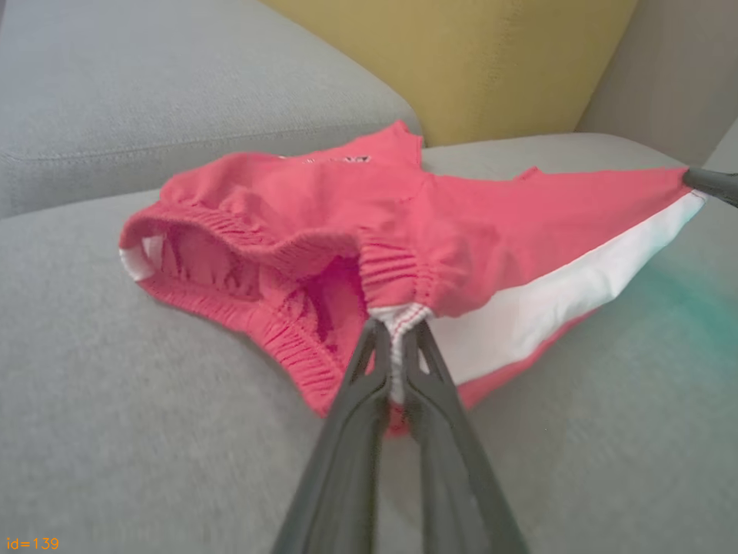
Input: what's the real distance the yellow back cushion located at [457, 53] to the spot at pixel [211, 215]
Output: 520 mm
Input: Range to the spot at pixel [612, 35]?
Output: 583 mm
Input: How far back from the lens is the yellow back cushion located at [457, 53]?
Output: 559 mm
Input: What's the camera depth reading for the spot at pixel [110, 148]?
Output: 401 mm
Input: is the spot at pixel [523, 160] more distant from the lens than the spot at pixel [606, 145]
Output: no
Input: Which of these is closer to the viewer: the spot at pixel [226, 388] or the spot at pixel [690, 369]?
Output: the spot at pixel [226, 388]
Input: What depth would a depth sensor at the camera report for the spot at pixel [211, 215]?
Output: 192 mm
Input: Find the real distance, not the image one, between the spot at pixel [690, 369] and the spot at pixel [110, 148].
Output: 538 mm
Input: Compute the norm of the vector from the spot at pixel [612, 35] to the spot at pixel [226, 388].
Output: 759 mm
